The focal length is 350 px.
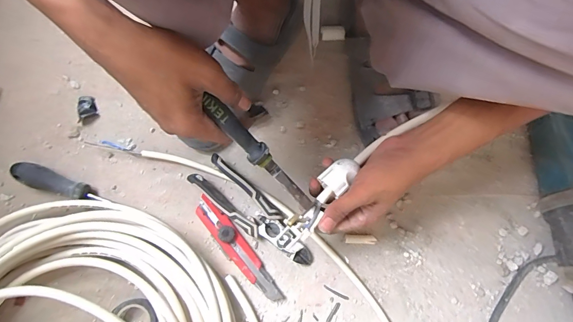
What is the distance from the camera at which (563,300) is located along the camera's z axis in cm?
44.8

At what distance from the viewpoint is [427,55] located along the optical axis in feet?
1.080

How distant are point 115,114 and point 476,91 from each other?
0.459m

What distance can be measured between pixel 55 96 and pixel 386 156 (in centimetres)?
47.6

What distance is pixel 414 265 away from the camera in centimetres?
45.5

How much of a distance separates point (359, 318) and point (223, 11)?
0.382 m

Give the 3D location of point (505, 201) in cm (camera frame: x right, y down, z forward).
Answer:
(30.3, 5.7, 48.3)

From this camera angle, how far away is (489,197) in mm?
484

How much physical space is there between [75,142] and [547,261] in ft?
2.173

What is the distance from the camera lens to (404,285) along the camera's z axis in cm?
44.8

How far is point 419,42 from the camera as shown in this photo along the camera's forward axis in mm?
340

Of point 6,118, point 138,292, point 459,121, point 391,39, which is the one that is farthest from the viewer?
point 6,118

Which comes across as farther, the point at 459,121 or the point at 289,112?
the point at 289,112

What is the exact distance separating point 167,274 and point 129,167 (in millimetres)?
170

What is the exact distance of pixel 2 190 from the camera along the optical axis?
46.9cm

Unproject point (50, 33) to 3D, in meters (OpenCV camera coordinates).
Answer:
(-0.366, -0.197, 0.549)

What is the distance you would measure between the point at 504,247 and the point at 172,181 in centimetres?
46.0

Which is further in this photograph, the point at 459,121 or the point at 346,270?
the point at 346,270

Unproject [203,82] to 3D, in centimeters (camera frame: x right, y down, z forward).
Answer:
(-6.7, -6.3, 28.5)

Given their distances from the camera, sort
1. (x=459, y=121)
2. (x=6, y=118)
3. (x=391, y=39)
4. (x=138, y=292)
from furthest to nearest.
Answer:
(x=6, y=118), (x=138, y=292), (x=391, y=39), (x=459, y=121)

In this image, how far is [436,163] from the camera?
341 millimetres

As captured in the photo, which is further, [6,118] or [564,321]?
[6,118]

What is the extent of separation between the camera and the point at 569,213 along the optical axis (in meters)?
0.422
